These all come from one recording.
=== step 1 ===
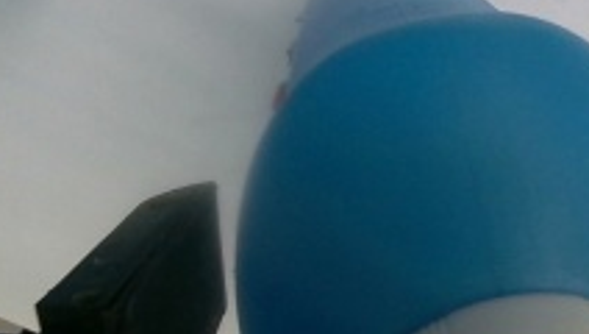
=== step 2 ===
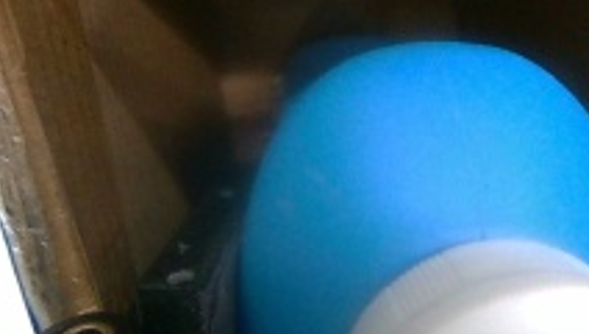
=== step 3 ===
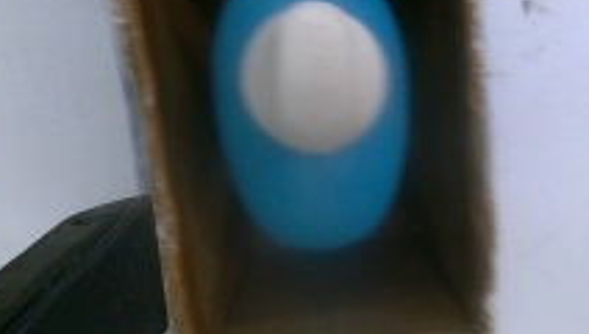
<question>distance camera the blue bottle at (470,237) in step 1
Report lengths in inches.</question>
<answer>roughly 1.7 in</answer>
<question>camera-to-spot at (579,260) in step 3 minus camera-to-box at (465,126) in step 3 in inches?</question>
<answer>roughly 6.4 in</answer>
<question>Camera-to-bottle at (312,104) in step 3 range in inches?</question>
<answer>roughly 5.4 in</answer>
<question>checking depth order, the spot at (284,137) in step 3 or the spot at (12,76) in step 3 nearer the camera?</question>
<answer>the spot at (284,137) in step 3</answer>
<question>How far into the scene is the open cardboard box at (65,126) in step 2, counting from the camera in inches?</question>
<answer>roughly 3.1 in</answer>
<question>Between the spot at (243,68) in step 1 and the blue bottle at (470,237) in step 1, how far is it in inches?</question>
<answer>roughly 7.1 in</answer>
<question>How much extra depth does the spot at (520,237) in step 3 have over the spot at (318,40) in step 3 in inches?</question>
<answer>roughly 7.9 in</answer>
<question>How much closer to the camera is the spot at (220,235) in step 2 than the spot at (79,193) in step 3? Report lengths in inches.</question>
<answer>10.8 in</answer>
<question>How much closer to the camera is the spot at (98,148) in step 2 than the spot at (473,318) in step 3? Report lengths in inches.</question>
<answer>3.5 in</answer>
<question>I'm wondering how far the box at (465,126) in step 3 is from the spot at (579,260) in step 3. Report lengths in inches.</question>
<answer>roughly 8.3 in</answer>
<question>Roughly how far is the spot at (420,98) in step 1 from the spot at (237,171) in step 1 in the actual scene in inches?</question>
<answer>roughly 6.9 in</answer>
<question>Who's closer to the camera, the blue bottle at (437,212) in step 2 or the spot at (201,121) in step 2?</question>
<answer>the blue bottle at (437,212) in step 2</answer>
